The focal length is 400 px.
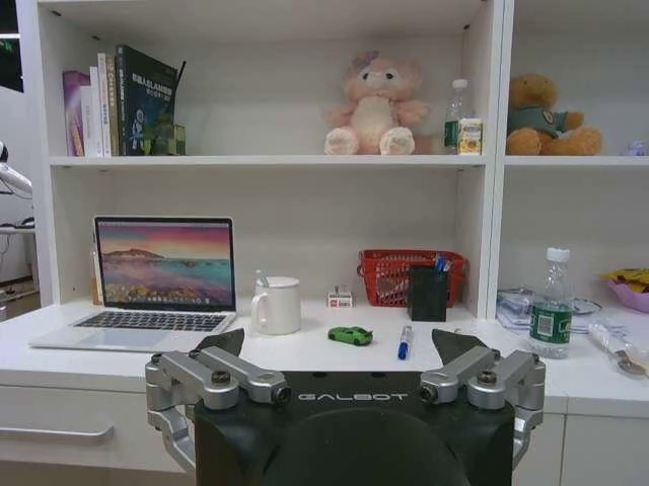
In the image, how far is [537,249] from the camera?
105.0 cm

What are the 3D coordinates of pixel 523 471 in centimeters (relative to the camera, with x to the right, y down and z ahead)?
(28.0, 31.1, 54.2)

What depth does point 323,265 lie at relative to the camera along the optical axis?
3.630 ft

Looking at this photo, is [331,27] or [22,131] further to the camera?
[22,131]

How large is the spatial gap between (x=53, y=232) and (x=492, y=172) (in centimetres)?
98.3

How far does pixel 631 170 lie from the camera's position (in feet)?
2.97

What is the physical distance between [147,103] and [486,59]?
794 millimetres

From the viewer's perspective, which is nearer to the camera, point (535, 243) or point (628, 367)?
point (628, 367)

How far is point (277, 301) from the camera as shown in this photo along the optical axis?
2.408 ft

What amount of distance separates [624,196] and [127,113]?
1251 millimetres

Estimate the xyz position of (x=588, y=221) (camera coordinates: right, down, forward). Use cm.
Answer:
(70.2, -6.4, 103.0)

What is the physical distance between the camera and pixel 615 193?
1016 millimetres

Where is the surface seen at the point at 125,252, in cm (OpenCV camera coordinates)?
(-41.4, 1.5, 83.9)

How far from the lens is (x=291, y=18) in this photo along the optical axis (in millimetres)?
913

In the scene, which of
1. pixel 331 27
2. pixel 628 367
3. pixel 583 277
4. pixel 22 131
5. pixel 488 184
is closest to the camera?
pixel 628 367

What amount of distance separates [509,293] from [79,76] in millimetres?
1107

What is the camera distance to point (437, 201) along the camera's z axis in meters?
1.06

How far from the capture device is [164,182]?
1118 millimetres

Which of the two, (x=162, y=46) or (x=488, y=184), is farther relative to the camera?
(x=162, y=46)

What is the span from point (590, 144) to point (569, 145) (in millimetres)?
38

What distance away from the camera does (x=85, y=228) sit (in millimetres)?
1018

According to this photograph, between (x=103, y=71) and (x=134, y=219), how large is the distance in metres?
0.38

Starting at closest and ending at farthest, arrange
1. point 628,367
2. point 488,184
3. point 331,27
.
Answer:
1. point 628,367
2. point 488,184
3. point 331,27
